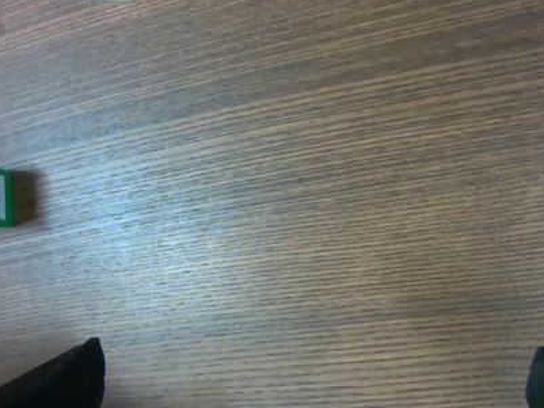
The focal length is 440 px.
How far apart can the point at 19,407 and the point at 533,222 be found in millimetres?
166

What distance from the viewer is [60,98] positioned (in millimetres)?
230

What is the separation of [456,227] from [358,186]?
42 mm

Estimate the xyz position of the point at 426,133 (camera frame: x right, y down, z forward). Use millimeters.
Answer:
(63, -29, 173)

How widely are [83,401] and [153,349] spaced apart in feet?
0.398

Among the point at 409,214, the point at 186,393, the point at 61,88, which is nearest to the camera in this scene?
the point at 409,214

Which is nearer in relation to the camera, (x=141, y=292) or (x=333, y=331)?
(x=333, y=331)

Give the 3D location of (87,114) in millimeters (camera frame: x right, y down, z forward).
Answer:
(-89, -44, 225)

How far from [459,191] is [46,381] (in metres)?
0.148

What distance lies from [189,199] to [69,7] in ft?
0.387

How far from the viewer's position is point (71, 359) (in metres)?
0.088

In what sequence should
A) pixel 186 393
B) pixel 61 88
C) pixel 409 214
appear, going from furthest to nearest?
pixel 61 88 → pixel 186 393 → pixel 409 214

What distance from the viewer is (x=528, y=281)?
15.9cm

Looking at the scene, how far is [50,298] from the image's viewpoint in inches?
8.96

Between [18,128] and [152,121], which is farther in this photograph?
[18,128]

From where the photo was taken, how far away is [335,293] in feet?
0.598

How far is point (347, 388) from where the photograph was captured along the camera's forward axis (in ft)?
0.588

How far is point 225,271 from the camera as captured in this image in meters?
0.199

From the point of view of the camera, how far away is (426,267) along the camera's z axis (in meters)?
0.171

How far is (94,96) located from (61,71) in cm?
2.4

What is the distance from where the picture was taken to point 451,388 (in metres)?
0.166

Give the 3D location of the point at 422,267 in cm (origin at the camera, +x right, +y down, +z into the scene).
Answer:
(6.1, 2.6, 17.2)

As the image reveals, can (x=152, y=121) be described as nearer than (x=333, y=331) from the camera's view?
No
